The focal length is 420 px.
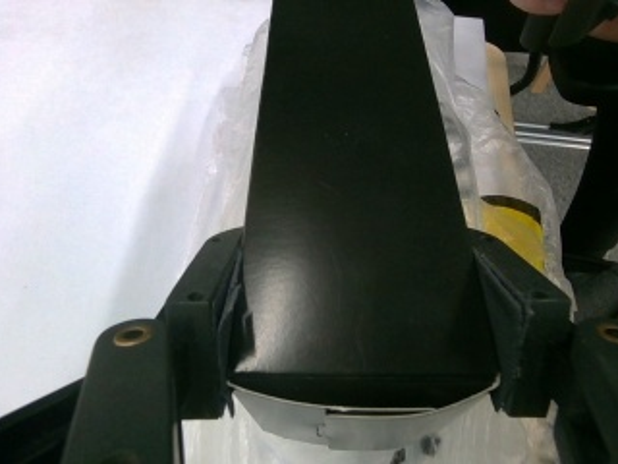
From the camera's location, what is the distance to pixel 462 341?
7.9cm

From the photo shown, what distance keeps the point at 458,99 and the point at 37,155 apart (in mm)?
271

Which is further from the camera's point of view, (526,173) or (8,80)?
(8,80)

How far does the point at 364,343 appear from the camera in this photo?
79 mm

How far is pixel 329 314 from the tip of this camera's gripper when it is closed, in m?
0.03

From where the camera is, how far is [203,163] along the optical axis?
0.904 ft

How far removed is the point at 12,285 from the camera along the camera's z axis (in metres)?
0.23

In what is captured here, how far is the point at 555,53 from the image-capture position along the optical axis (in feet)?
1.05

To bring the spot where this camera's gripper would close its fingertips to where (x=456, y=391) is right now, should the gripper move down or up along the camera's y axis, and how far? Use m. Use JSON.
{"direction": "down", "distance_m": 0.022}

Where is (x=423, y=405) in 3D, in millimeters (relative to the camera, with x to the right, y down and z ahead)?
(21, 32, 78)

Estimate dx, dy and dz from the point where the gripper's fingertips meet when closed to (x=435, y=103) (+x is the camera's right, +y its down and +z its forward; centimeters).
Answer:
(3.0, -4.7, 1.6)

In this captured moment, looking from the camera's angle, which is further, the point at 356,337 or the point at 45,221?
the point at 45,221

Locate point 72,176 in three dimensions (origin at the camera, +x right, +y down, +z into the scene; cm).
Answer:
(-15.2, -3.5, 26.8)

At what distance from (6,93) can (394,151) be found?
32.8 cm

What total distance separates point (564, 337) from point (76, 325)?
0.22 meters

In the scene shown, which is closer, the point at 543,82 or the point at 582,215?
the point at 582,215

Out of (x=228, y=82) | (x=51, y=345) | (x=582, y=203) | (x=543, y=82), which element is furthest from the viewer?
(x=543, y=82)

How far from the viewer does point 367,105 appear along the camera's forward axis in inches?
5.13

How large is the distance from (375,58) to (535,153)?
48.32 inches

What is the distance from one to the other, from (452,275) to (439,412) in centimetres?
2.7

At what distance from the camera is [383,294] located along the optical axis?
0.09 metres

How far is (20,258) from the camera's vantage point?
23.6 cm

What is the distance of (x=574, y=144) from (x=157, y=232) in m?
1.32

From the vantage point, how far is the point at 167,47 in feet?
1.13

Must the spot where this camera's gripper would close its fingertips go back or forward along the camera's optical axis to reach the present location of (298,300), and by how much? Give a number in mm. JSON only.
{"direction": "back", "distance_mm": 29}

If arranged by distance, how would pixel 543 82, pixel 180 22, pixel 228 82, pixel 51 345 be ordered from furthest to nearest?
1. pixel 543 82
2. pixel 180 22
3. pixel 228 82
4. pixel 51 345

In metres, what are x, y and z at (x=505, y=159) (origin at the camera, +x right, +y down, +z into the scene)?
(0.103, -0.038, 0.221)
